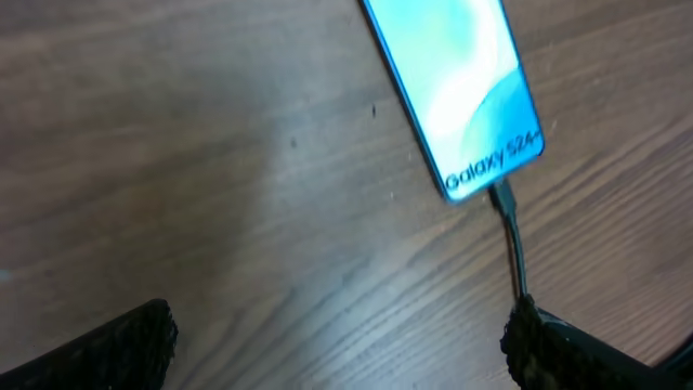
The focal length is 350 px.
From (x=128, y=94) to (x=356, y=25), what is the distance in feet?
0.38

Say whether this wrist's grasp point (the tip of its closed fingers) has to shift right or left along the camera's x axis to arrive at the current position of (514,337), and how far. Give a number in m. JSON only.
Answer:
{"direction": "right", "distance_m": 0.048}

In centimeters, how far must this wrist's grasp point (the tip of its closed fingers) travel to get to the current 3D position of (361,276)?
11.6

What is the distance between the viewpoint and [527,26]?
210 millimetres

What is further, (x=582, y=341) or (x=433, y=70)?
(x=433, y=70)

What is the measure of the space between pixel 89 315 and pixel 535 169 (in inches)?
10.61

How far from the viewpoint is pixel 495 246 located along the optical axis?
23.1cm

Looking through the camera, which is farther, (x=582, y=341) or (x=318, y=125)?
(x=318, y=125)

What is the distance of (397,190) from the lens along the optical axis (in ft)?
0.68

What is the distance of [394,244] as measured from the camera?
21.2 centimetres

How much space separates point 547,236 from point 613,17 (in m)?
0.15

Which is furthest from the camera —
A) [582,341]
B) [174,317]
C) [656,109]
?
[656,109]

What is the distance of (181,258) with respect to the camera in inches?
7.13

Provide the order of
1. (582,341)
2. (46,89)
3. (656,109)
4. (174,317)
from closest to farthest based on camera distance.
(582,341)
(46,89)
(174,317)
(656,109)

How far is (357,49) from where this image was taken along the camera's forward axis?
18.6 centimetres

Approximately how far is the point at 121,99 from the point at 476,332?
0.816 ft

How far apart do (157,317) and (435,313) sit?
0.18 m

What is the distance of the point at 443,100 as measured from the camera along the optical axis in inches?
7.67

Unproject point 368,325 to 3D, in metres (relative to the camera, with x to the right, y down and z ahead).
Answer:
(0.013, 0.080, 0.217)

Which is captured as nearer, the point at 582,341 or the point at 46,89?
the point at 582,341

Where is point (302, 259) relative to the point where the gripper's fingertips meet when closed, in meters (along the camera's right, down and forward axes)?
(-0.024, 0.002, 0.103)

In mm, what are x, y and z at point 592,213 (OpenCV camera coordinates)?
(174, 13, 248)

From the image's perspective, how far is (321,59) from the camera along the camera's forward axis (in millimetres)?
182

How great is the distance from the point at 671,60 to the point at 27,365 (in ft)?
1.18

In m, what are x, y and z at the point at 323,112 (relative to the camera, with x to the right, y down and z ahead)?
(-0.013, -0.044, 0.187)

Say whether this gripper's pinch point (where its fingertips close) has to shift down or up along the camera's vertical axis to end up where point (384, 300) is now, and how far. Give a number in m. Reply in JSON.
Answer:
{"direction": "down", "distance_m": 0.031}

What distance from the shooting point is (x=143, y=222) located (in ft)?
0.57
